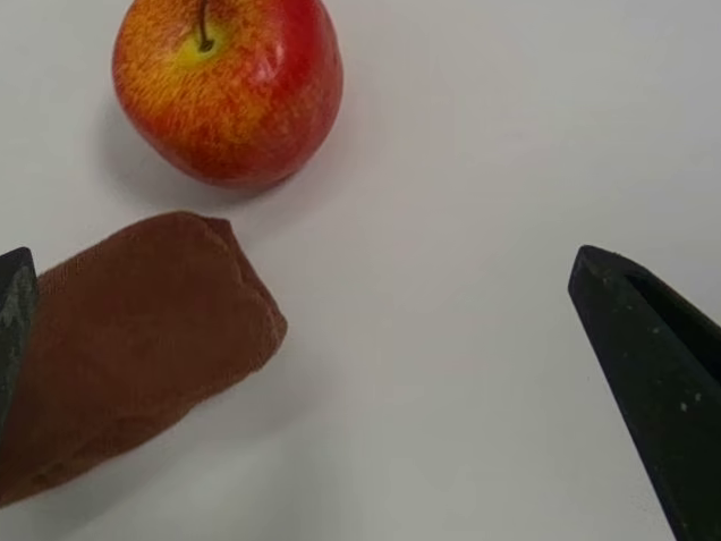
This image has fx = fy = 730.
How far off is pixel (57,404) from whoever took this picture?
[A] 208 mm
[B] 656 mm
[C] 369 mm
A
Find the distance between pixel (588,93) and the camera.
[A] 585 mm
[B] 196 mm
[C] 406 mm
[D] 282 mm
D
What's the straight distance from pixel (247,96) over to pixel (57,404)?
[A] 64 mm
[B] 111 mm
B
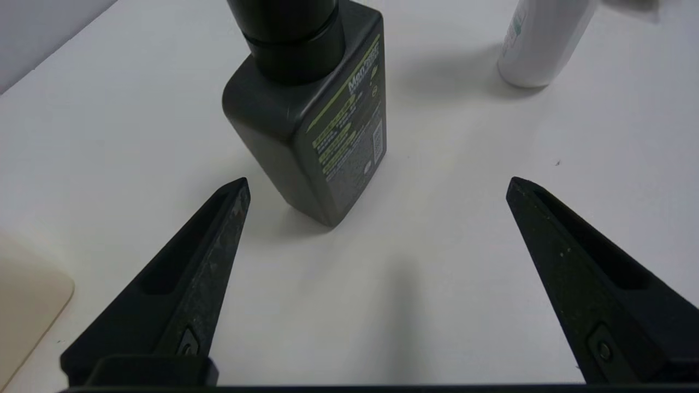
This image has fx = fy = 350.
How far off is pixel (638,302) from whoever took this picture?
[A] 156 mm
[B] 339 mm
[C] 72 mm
C
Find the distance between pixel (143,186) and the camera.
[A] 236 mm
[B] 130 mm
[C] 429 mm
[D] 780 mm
A
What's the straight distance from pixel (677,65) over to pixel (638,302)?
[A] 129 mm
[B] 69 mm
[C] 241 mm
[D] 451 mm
C
